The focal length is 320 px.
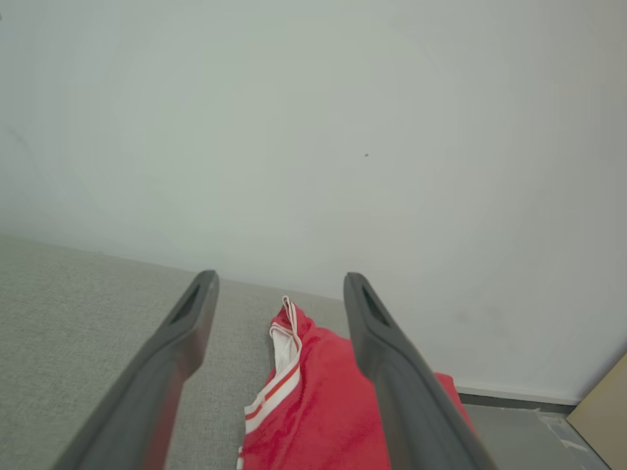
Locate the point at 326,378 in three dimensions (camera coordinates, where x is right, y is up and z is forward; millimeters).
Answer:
(10, -119, 255)

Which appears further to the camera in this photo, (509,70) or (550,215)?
(550,215)

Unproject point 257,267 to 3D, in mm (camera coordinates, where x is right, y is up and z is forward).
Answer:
(-111, -62, 597)

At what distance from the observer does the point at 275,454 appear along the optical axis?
18.8 cm

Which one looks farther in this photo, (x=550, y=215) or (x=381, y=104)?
(x=550, y=215)

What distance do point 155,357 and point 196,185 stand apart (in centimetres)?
49.8

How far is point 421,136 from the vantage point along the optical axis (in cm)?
56.1

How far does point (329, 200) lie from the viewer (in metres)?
0.57

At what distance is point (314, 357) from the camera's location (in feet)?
0.88

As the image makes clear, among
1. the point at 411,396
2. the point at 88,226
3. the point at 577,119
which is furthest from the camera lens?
the point at 577,119

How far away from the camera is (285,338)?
0.29 m

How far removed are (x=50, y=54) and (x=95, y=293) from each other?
377 millimetres

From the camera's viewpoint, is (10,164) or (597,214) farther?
(597,214)

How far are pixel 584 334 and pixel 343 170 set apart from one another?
30.22 inches

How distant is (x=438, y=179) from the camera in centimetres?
59.4

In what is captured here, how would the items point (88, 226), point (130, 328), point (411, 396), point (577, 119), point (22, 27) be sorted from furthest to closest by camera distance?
point (577, 119)
point (88, 226)
point (22, 27)
point (130, 328)
point (411, 396)

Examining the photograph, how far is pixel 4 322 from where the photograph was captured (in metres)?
0.22

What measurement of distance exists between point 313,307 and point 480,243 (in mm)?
410

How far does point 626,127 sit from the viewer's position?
2.027 feet

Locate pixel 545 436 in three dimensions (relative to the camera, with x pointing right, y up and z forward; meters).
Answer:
(0.607, -0.525, 0.813)

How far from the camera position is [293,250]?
0.60 metres

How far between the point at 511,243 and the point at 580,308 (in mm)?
299

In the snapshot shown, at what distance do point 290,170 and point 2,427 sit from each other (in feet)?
1.54
